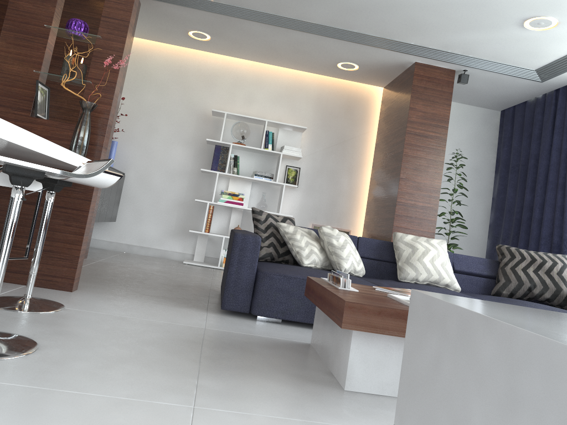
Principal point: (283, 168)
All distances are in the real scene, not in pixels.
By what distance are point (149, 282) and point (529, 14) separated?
12.0ft

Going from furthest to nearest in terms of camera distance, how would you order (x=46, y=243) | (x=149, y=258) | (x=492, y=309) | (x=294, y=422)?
(x=149, y=258) → (x=46, y=243) → (x=294, y=422) → (x=492, y=309)

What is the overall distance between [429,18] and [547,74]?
1.65m

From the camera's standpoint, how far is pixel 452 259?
4.09 metres

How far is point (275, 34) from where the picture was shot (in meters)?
5.11

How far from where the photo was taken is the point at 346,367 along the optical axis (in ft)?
6.16

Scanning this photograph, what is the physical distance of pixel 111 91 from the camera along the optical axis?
3011 millimetres

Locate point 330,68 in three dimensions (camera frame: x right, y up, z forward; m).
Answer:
(0.57, 1.21, 5.86)

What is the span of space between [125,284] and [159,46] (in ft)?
11.5

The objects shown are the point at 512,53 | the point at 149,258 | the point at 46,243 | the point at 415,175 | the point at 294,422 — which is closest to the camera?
the point at 294,422

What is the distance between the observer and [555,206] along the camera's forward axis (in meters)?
5.05

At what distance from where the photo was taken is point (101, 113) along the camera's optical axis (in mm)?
2989

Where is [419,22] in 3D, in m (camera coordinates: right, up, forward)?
(1.20, 1.29, 4.33)

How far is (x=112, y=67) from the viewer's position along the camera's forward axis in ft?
9.93

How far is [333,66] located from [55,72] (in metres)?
3.02

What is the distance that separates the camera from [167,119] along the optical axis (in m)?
5.98

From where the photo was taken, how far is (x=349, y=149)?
624 cm

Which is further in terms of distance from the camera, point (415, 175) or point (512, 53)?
point (415, 175)

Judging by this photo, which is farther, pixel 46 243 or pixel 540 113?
pixel 540 113

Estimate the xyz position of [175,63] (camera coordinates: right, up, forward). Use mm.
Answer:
(-1343, 1303, 6066)

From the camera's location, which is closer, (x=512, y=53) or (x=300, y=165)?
(x=512, y=53)

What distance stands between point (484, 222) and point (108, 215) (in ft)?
15.0

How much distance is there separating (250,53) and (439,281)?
3449mm
